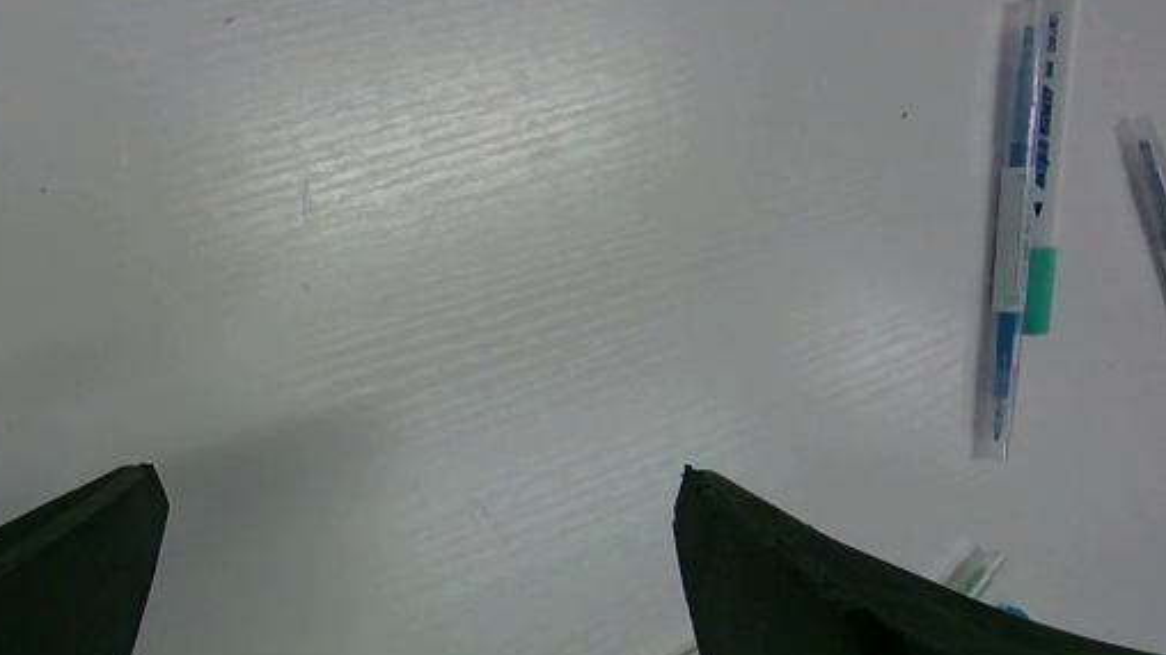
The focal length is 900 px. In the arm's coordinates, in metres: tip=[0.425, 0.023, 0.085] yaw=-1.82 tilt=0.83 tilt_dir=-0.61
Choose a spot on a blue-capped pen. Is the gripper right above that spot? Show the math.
Blue-capped pen: pixel (1015, 200)
Going straight down, the gripper lands at: (311, 426)
Error right in the image ≈ 0.241 m
Error up in the image ≈ 0.059 m
Image right, in the arm's axes = (cos(yaw), sin(yaw)) = (cos(-1.82), sin(-1.82)) = (-0.247, -0.969)
Image up, in the arm's axes = (-sin(yaw), cos(yaw)) = (0.969, -0.247)
Move = error right × image right + error up × image up = 0.241 × (-0.247, -0.969) + 0.059 × (0.969, -0.247) = (-0.002, -0.248) m
New position = tip + move = (0.425, 0.023) + (-0.002, -0.248) = (0.423, -0.225) m
Length of the move = √((-0.002)² + (-0.248)²) = 0.248 m
Lined up (within 0.02 m)? 0.248 ≥ 0.02, so no
